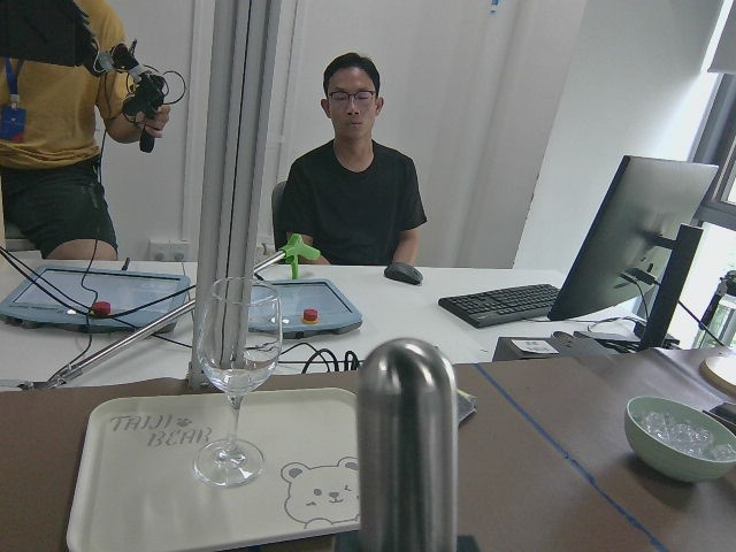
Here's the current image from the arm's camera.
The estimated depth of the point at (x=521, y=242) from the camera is 94 inches.
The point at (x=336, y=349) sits 41 inches from the camera.
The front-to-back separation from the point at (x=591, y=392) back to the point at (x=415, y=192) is 34 inches.
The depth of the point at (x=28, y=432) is 21 inches.
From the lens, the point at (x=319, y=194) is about 64 inches away.
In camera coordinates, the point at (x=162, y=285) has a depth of 44 inches.
